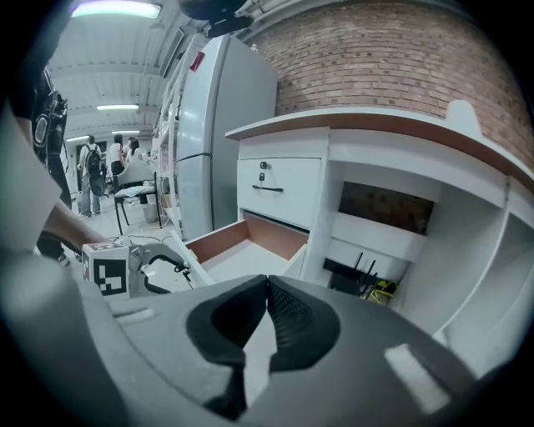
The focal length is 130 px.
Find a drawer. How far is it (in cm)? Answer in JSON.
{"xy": [294, 178], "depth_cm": 32.1}
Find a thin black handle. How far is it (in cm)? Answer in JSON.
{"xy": [279, 190], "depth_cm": 34.3}
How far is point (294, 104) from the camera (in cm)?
77.3
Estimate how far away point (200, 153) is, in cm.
52.3
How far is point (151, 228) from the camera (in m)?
1.142
